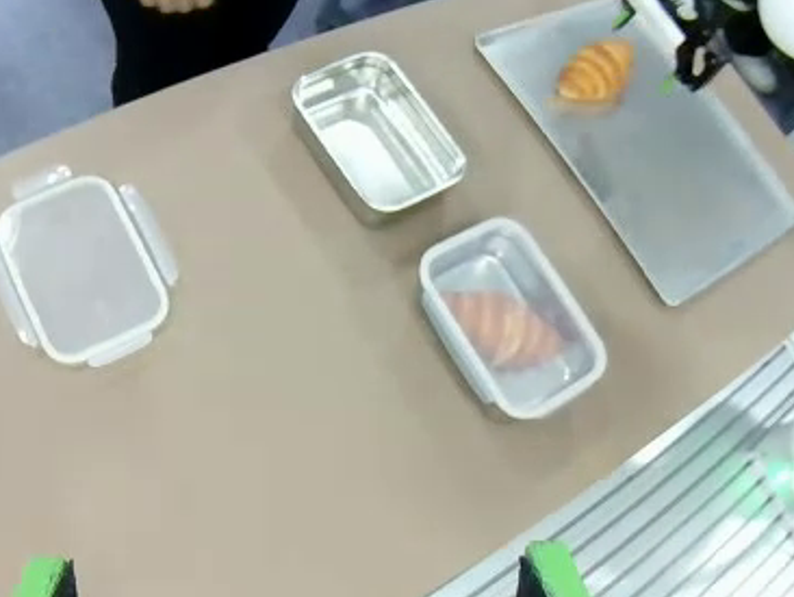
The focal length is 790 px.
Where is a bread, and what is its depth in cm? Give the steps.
Location: (504, 331)
Edges: (466, 290), (540, 364)
Size in pixels = √((540 - 466)² + (364 - 290)²) = 105 px
Actual size ≈ 10.7 cm
Depth = focal length · actual size / size in pixels = 790 · 10.7 / 105 = 80.5 cm
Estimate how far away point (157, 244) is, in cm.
76.8
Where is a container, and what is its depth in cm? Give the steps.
Location: (378, 140)
Edges: (330, 66), (420, 201)
Size in pixels = √((420 - 330)² + (201 - 66)²) = 162 px
Actual size ≈ 18.1 cm
Depth = focal length · actual size / size in pixels = 790 · 18.1 / 162 = 88.3 cm
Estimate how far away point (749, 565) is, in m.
0.885
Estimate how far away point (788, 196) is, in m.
0.904
